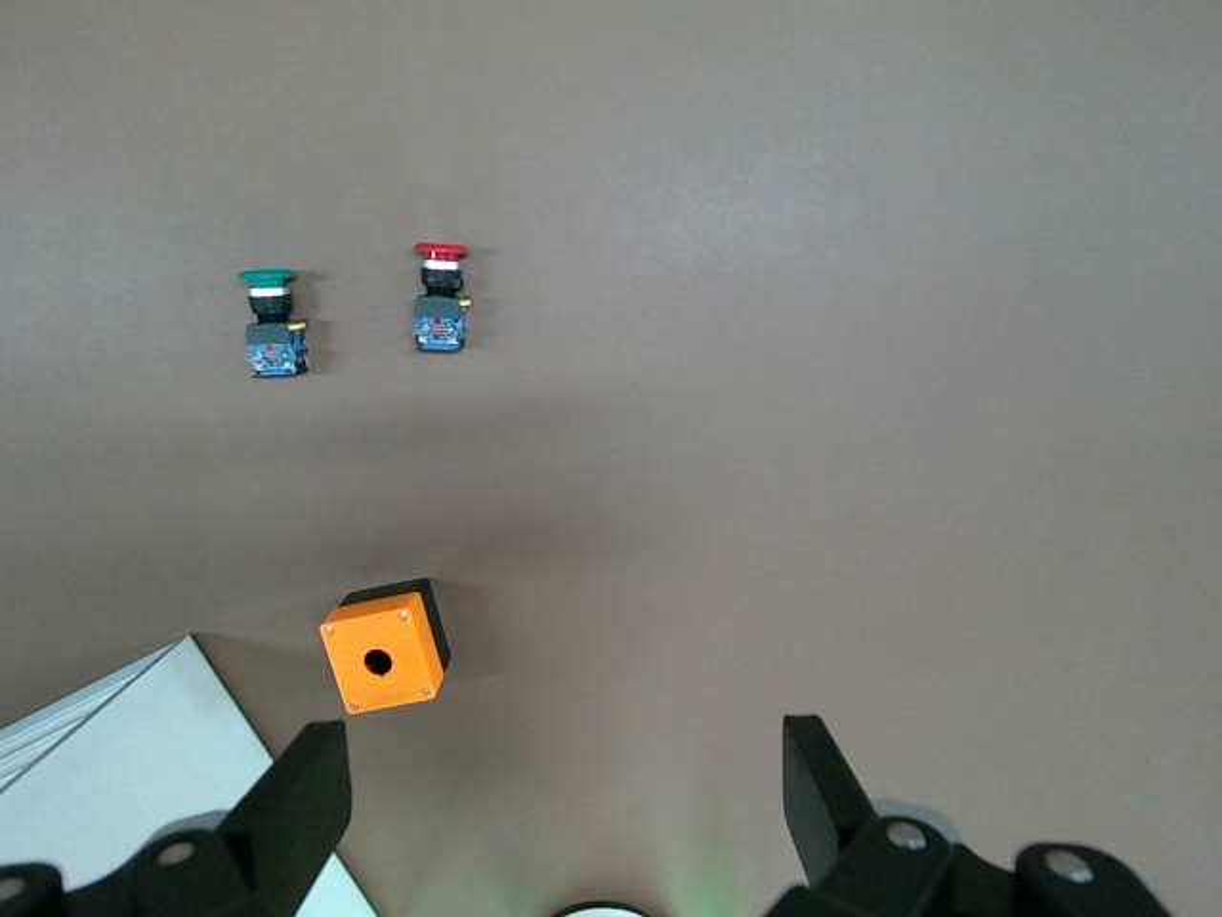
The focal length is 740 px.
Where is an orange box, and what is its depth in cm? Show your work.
Location: (384, 639)
Edge pixels: (369, 589), (403, 703)
Size in pixels = √((403 − 369)² + (703 − 589)²) = 119 px
Physical size ≈ 9.5 cm
Depth = focal length × physical size ÷ size in pixels = 740 × 9.5 ÷ 119 = 59.1 cm
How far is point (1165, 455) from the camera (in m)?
0.597
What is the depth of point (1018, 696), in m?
0.645
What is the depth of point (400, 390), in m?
0.580
